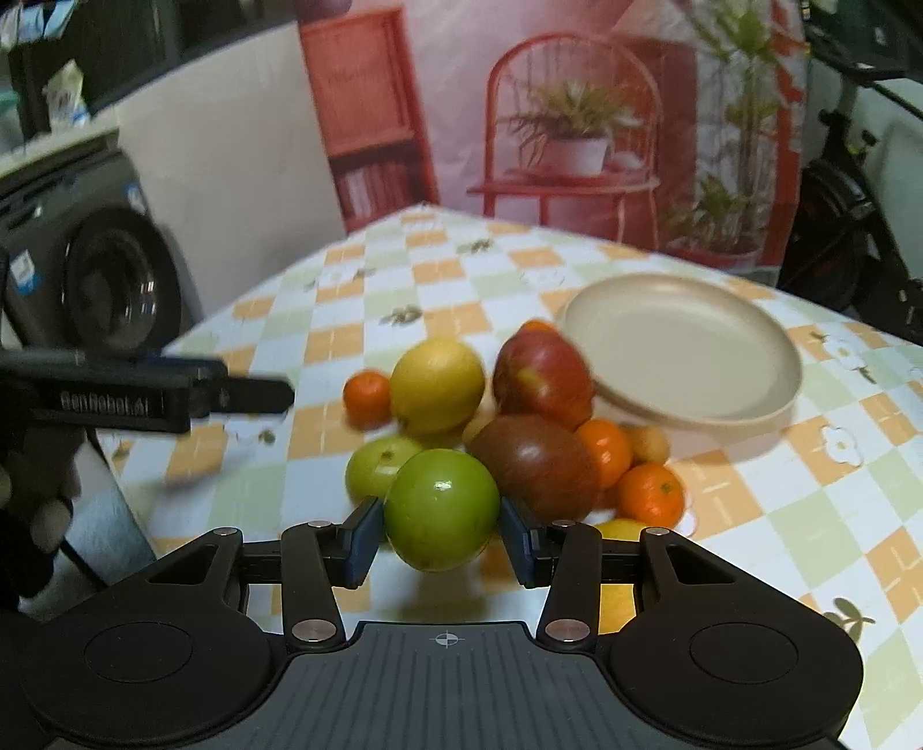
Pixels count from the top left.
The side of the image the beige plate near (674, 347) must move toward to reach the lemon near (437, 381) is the left.
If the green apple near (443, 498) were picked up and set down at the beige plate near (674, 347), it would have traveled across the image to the right.
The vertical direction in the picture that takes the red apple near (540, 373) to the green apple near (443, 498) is down.
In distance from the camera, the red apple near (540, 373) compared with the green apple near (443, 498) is farther.
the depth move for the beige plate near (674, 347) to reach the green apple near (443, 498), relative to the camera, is closer
